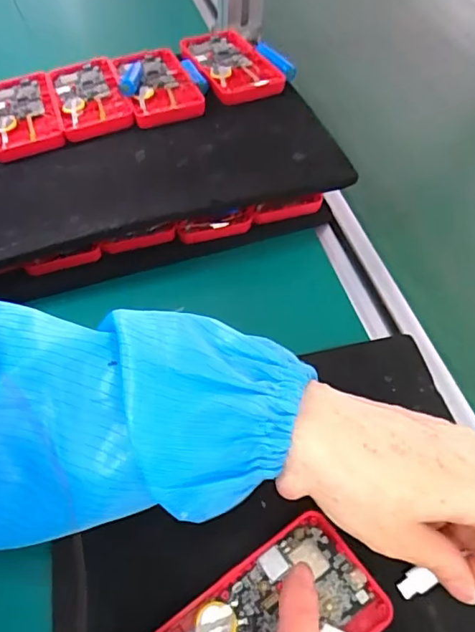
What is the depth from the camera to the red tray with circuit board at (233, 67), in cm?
47.2
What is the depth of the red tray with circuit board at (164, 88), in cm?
44.9
